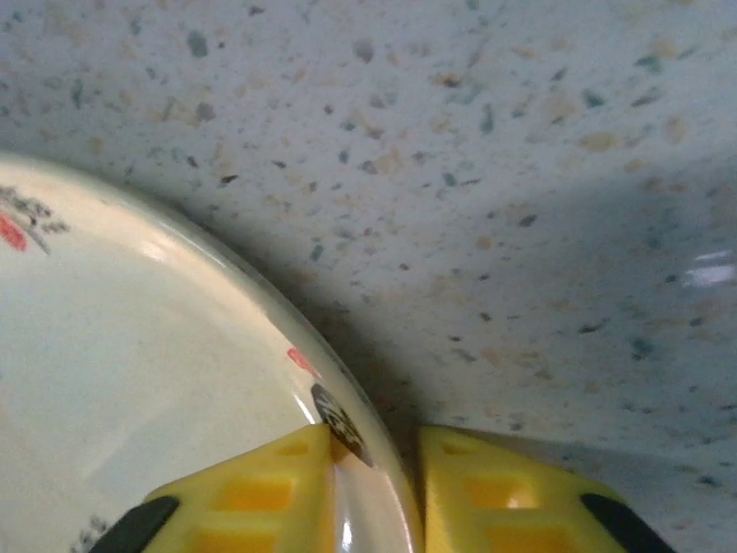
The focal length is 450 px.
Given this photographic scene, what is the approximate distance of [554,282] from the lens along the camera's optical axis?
0.228 ft

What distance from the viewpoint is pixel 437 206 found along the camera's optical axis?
0.230ft

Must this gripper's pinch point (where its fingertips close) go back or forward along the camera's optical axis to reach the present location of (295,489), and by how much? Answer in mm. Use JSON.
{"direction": "back", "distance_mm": 25}

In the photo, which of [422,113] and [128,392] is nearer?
[422,113]

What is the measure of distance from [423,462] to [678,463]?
0.144 feet

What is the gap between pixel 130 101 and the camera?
0.260ft

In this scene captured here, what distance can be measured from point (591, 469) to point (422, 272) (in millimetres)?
48

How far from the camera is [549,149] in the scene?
62 mm

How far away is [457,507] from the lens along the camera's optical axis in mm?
60

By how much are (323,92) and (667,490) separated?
89mm

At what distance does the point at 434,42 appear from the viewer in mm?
61

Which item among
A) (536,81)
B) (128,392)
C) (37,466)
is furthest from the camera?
(37,466)

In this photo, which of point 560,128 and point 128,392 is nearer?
point 560,128

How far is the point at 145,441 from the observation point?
0.388 ft

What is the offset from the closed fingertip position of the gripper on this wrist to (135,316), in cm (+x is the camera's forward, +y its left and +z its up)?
(0.6, 5.3, 2.7)

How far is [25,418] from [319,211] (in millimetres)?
121

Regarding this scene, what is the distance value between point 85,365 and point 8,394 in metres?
0.04

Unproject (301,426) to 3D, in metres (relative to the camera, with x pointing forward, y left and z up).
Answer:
(0.095, 0.015, -0.031)

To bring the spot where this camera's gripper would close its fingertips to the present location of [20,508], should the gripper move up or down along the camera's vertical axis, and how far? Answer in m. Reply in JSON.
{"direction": "down", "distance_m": 0.039}

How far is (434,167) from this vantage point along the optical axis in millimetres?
68

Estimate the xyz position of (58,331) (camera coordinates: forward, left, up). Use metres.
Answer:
(0.111, 0.078, -0.012)

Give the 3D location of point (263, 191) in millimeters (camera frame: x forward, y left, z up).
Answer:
(79, 19, 16)

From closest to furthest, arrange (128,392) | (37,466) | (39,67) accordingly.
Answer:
1. (39,67)
2. (128,392)
3. (37,466)

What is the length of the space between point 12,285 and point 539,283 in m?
0.12

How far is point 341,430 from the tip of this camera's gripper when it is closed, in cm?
1.1

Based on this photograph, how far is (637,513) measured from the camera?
0.08 m

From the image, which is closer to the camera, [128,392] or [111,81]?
[111,81]
